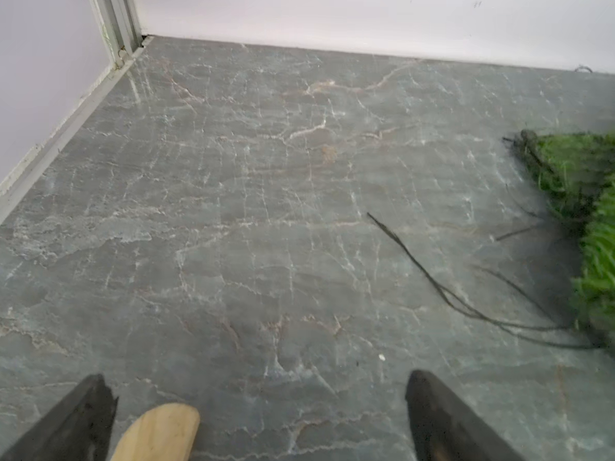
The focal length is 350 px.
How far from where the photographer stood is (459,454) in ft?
0.269

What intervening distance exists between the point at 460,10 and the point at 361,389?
0.378 meters

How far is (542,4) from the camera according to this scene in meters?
0.375

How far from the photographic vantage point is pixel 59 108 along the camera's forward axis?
1.062 feet

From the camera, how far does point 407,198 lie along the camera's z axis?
0.853 feet

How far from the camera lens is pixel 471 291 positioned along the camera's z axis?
0.222 m

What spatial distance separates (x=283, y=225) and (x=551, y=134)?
23.5 centimetres

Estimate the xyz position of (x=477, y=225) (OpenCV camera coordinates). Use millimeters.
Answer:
(109, -5, 252)

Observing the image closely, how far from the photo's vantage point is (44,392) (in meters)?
0.165

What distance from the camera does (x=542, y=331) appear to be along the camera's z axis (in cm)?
21.3

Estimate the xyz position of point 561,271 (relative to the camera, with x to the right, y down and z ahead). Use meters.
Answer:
(0.146, 0.021, 0.236)

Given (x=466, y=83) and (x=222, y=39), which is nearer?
(x=466, y=83)

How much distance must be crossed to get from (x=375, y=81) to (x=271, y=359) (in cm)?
26.7

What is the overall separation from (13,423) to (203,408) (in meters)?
0.092

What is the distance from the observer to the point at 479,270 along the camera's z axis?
231mm

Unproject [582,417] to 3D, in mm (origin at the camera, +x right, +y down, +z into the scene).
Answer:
(124, 79, 192)

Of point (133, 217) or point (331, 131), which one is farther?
point (331, 131)

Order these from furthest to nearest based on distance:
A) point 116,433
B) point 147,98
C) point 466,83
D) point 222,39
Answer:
point 222,39 > point 466,83 > point 147,98 > point 116,433

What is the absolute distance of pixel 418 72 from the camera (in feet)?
1.176

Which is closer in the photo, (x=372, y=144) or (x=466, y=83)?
(x=372, y=144)

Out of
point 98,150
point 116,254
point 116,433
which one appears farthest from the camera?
point 98,150

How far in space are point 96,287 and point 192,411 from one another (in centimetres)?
9.3

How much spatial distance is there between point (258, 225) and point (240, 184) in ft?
0.124
